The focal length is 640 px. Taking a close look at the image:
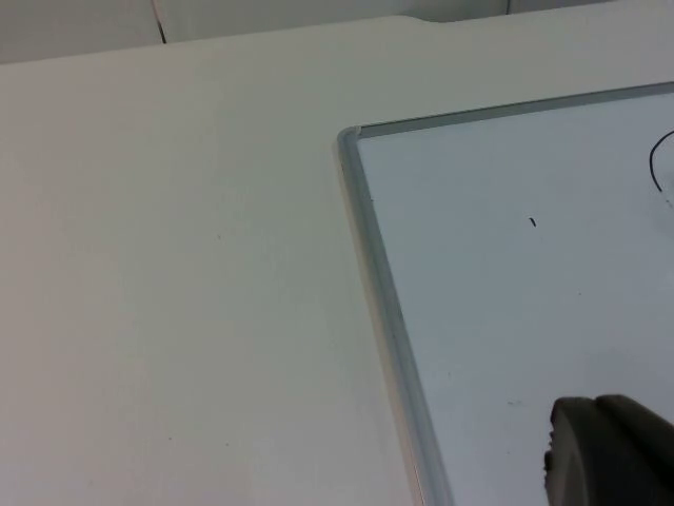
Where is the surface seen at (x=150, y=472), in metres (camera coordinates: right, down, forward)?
(-0.116, 0.127, 0.396)

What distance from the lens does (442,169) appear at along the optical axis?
0.561 meters

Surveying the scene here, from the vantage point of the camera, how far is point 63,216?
21.38 inches

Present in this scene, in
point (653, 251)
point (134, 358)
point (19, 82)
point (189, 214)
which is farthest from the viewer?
point (19, 82)

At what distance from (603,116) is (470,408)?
331 mm

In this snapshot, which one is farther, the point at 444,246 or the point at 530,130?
the point at 530,130

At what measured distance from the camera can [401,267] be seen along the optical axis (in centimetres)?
49.1

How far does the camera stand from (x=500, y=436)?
15.77 inches

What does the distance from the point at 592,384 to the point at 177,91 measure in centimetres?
47.4

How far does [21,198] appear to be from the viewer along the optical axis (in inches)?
22.01

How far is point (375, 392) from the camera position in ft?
1.393

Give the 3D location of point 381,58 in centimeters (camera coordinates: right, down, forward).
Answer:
(4.2, -21.6, 68.0)

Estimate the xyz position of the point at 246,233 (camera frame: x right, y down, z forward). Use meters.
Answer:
(-0.077, -0.025, 0.523)

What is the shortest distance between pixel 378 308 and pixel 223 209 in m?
0.165

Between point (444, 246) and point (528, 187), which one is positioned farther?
point (528, 187)

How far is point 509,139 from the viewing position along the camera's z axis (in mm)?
582

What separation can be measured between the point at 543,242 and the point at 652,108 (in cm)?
20.7

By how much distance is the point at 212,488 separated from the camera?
0.389 m

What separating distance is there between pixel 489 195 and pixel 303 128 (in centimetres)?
18.8

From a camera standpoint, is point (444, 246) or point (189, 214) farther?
point (189, 214)

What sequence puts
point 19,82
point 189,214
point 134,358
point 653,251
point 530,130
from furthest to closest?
point 19,82, point 530,130, point 189,214, point 653,251, point 134,358

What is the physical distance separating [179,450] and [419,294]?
0.196 m

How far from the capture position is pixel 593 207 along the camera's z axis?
1.716 ft
